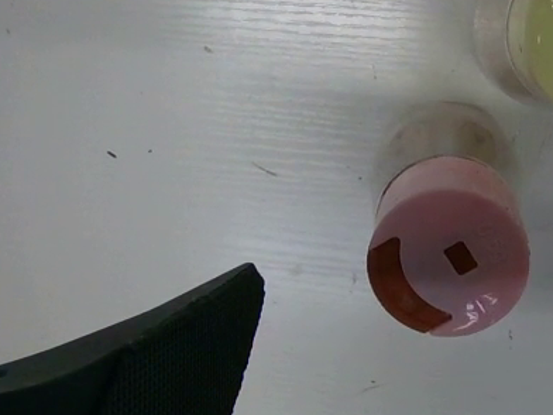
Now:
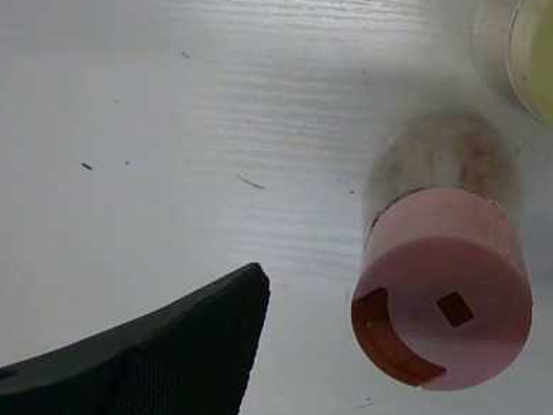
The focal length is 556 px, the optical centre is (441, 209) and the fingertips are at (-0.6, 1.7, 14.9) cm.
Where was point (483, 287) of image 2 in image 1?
[485, 236]
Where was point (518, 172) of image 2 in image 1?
[515, 156]
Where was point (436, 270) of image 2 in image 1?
[444, 220]
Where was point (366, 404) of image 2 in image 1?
[370, 387]
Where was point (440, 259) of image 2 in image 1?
[447, 210]
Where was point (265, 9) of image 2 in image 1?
[283, 7]
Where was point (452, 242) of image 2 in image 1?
[457, 193]
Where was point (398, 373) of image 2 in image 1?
[409, 320]
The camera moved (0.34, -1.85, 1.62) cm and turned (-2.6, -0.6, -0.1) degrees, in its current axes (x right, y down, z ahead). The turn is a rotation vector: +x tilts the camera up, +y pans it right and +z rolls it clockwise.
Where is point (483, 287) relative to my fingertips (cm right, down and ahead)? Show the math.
Same point in image 1: (485, 236)
Lens distortion: small
With the camera's turn undone = (485, 236) rotated by (2.6, 0.6, 0.1) degrees = (491, 211)
Disparity in y = 211 - 287 = -76 px
Pixels from centre = 211 - 209 = 2 px
Depth = (focal length * move down - pixels from centre * move ahead) / disparity = (556 * (-1.85) - 2 * 1.62) / (-76) = (-1028.6 - 3.24) / (-76) = -1031.84 / (-76) = 13.6 cm
Right of the camera = (x - centre x) * depth / focal length = (483 - 441) * 13.6 / 556 = 1.0 cm
Down from the camera = (y - centre y) * depth / focal length = (287 - 209) * 13.6 / 556 = 1.9 cm
From the fingertips = (right, down, depth) - fingertips = (1.0, 1.9, 13.6) - (-0.6, 1.7, 14.9) = (1.6, 0.2, -1.3) cm
Between the fingers? yes
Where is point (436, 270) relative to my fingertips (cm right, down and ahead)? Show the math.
Same point in image 1: (444, 220)
Lens distortion: small
With the camera's turn undone = (444, 220) rotated by (2.6, 0.6, 0.1) degrees = (450, 195)
Disparity in y = 195 - 270 = -75 px
Pixels from centre = 195 - 209 = -14 px
Depth = (focal length * move down - pixels from centre * move ahead) / disparity = (556 * (-1.85) - (-14) * 1.62) / (-75) = (-1028.6 - (-22.68)) / (-75) = -1005.92 / (-75) = 13.4 cm
Right of the camera = (x - centre x) * depth / focal length = (436 - 441) * 13.4 / 556 = -0.1 cm
Down from the camera = (y - centre y) * depth / focal length = (270 - 209) * 13.4 / 556 = 1.5 cm
From the fingertips = (right, down, depth) - fingertips = (-0.1, 1.5, 13.4) - (-0.6, 1.7, 14.9) = (0.5, -0.2, -1.5) cm
Between the fingers? maybe
